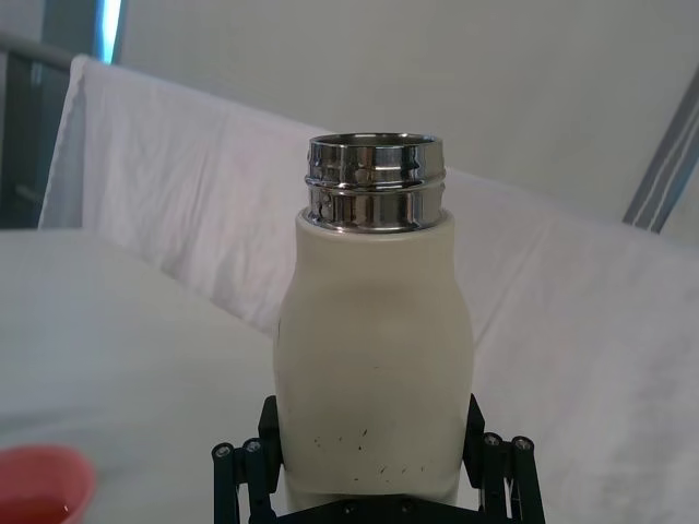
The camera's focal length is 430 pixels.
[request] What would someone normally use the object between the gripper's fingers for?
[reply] It is normally used for holding and carrying drinks.
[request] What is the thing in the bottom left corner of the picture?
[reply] It is a red, rounded plastic-looking container, such as a cup or bowl, partly cut off by the edge.
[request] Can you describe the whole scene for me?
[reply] A black gripper is holding a cream-coloured bottle with a shiny metal neck and no lid. Behind it are a white surface and a hanging white cloth, with a plain pale wall further back. Part of a red container shows at the lower left.
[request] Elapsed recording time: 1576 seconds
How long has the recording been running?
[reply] 1576 seconds
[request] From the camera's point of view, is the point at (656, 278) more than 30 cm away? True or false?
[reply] true
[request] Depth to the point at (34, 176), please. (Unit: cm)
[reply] 112.4 cm
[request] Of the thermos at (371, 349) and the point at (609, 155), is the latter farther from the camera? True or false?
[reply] true
